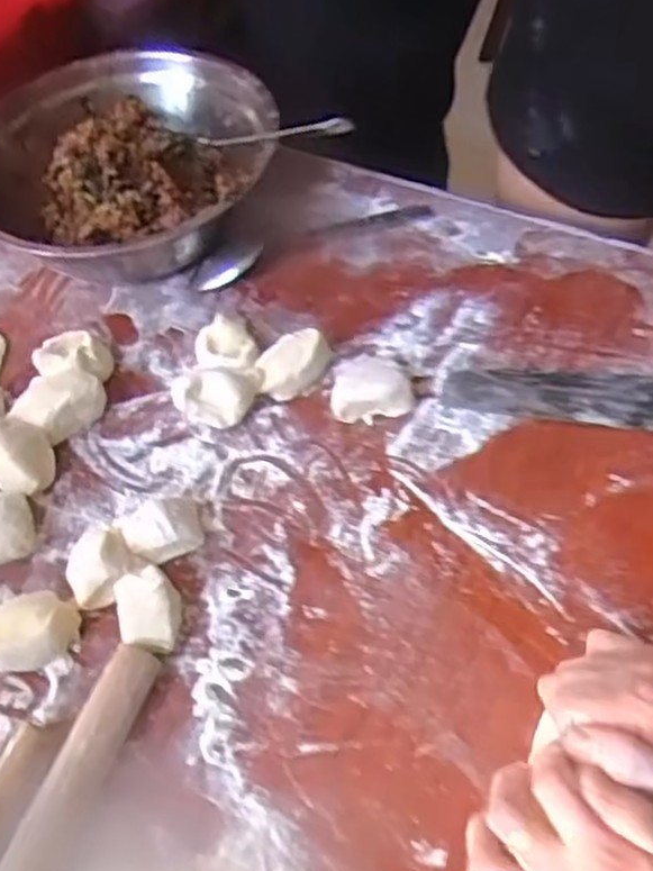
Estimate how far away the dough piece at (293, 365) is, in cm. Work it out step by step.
Edge pixels: (261, 392), (325, 337)
Actual span ~ 5.7 cm
Apparent span = sqrt((325 - 261)**2 + (392 - 337)**2) = 84 px
Focal length ~ 810 px
Depth = focal length * actual span / apparent span = 810 * 5.7 / 84 = 55.0 cm
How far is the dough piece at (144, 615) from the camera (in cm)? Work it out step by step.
Edge pixels: (153, 565), (153, 653)
Actual span ~ 5.1 cm
Apparent span = 653 - 565 = 88 px
Depth = focal length * actual span / apparent span = 810 * 5.1 / 88 = 46.9 cm
